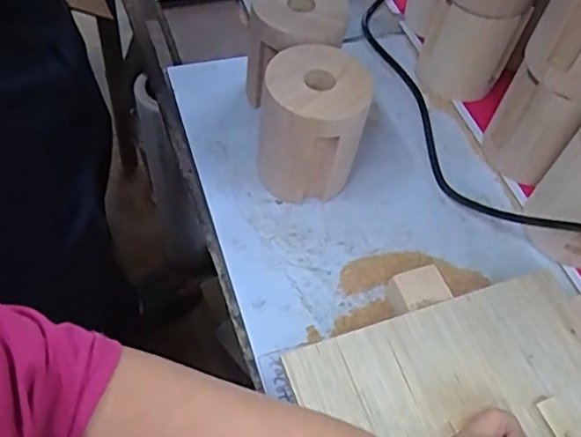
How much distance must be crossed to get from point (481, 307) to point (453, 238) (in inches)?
3.34

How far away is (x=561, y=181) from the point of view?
0.442 meters

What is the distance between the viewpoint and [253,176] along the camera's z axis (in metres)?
0.486

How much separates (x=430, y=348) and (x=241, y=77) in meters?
0.310

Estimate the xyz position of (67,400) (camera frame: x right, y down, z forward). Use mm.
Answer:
(-100, 81, 262)

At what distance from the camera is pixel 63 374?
26.7 centimetres

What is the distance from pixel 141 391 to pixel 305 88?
23.9 centimetres

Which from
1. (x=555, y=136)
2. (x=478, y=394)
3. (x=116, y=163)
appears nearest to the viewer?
(x=478, y=394)

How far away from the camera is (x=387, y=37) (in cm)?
62.9

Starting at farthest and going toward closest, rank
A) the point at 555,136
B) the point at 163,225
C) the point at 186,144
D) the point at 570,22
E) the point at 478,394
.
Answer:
1. the point at 163,225
2. the point at 186,144
3. the point at 555,136
4. the point at 570,22
5. the point at 478,394

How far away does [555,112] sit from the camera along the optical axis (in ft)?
1.505

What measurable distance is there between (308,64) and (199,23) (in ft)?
0.753

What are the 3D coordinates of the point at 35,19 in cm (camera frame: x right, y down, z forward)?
(-18.4, -14.3, 42.2)

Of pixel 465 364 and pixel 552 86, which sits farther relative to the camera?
pixel 552 86

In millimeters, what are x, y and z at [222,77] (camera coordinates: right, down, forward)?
(-65, -134, 559)

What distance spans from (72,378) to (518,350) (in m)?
0.283

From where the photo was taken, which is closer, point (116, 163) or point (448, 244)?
point (448, 244)

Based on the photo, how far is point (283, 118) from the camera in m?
0.412

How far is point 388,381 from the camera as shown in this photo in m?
0.375

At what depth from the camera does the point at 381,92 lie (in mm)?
576

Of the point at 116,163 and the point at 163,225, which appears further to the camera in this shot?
the point at 116,163

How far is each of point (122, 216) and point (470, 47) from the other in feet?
2.840

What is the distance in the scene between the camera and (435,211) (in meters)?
0.492
